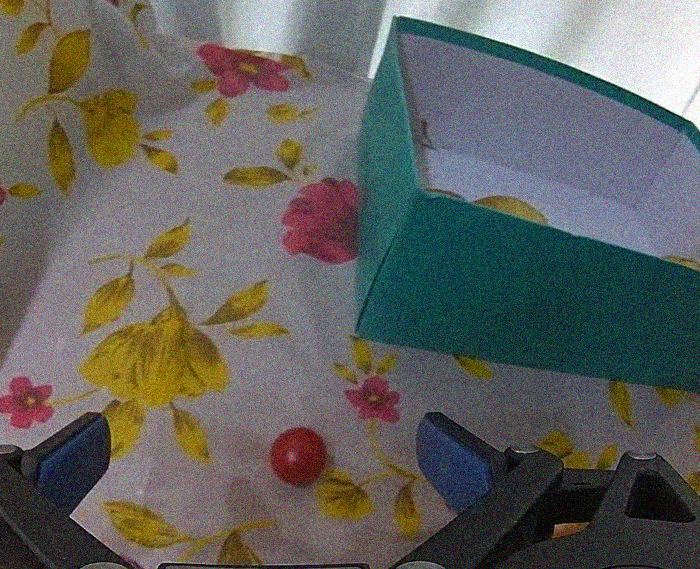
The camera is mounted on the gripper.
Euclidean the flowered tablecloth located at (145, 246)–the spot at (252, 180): 94 mm
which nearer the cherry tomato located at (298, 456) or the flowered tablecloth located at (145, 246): the cherry tomato
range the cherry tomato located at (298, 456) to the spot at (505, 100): 316 mm
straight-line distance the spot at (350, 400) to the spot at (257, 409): 49 mm
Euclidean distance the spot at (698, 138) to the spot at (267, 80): 386 mm
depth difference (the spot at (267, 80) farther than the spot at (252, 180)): 83 mm
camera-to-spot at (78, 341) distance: 257 mm
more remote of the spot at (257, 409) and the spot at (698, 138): the spot at (698, 138)
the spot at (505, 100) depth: 401 mm
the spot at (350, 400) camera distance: 276 mm
